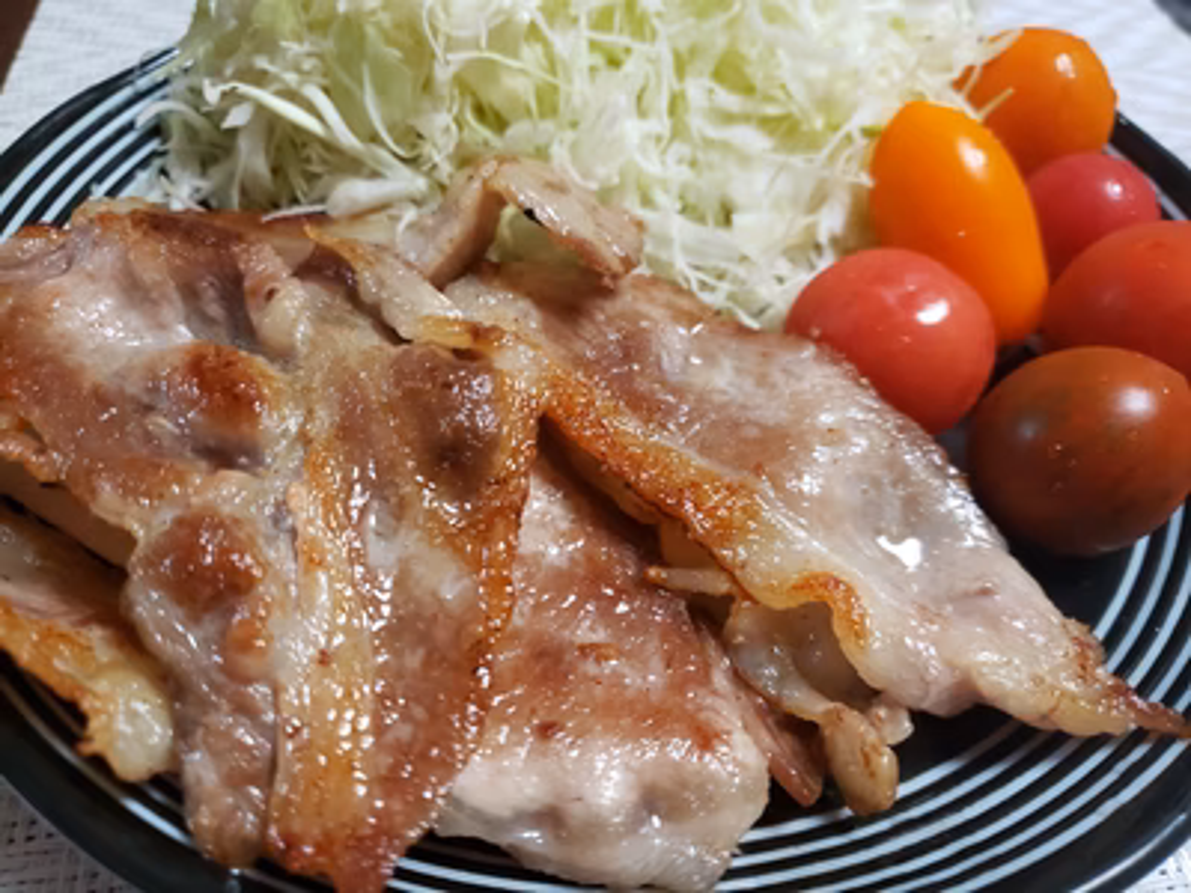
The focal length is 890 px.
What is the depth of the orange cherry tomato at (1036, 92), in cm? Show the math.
Edges: (1013, 36), (1099, 150)
Real size ≈ 2.8 cm
Size in pixels = √((1099 - 1013)² + (150 - 36)²) = 143 px
Depth = focal length × real size / size in pixels = 890 × 2.8 / 143 = 17.4 cm
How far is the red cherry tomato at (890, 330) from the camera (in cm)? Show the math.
Edges: (824, 269), (987, 385)
Real size ≈ 3.1 cm
Size in pixels = √((987 - 824)² + (385 - 269)²) = 200 px
Depth = focal length × real size / size in pixels = 890 × 3.1 / 200 = 13.8 cm
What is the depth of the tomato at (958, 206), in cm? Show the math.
Edges: (873, 147), (1048, 289)
Real size ≈ 3.9 cm
Size in pixels = √((1048 - 873)² + (289 - 147)²) = 225 px
Depth = focal length × real size / size in pixels = 890 × 3.9 / 225 = 15.4 cm
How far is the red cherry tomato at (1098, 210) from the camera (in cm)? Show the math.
Edges: (1043, 245), (1153, 183)
Real size ≈ 2.3 cm
Size in pixels = √((1153 - 1043)² + (245 - 183)²) = 126 px
Depth = focal length × real size / size in pixels = 890 × 2.3 / 126 = 16.2 cm
